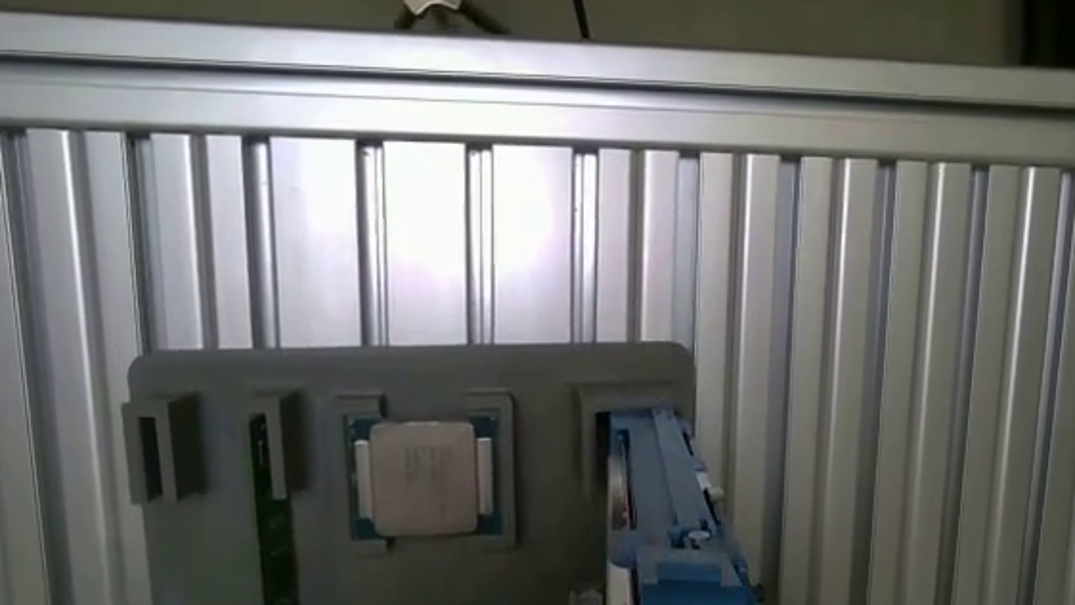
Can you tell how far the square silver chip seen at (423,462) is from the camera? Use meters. 0.272
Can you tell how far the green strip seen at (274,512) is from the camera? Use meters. 0.272
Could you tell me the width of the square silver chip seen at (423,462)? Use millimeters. 37
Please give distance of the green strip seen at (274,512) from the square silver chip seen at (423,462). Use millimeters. 57
